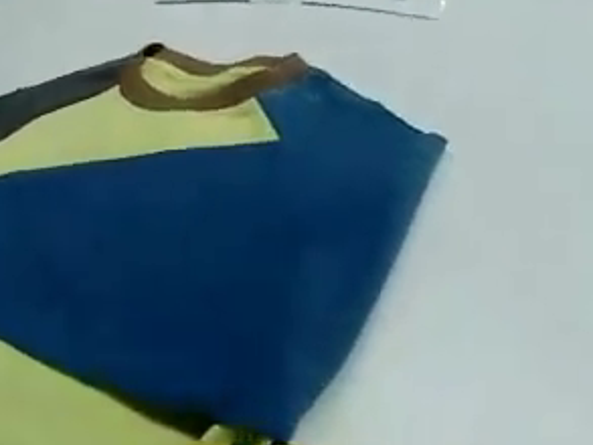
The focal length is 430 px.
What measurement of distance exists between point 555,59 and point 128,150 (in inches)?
11.80

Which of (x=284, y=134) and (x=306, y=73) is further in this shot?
(x=306, y=73)

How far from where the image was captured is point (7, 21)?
1.823ft

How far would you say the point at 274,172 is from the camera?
0.195 meters

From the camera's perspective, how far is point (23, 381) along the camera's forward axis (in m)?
0.140

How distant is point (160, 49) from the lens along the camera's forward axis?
0.985 feet

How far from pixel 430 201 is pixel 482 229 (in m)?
0.026

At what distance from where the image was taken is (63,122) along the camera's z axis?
0.848 feet

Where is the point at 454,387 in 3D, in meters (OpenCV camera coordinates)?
(0.054, 0.053, 0.127)

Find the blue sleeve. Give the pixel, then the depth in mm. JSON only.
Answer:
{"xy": [177, 255], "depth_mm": 170}

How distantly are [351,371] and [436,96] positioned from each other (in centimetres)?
16.8

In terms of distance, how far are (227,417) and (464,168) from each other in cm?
15.0

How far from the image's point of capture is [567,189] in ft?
0.583

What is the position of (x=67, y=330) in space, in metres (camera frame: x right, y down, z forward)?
(-0.093, 0.044, 0.152)

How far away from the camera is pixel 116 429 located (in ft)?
0.415

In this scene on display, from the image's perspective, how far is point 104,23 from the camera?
1.312ft

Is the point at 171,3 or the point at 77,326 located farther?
the point at 171,3

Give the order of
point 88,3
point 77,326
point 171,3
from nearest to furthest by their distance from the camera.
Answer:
1. point 77,326
2. point 171,3
3. point 88,3
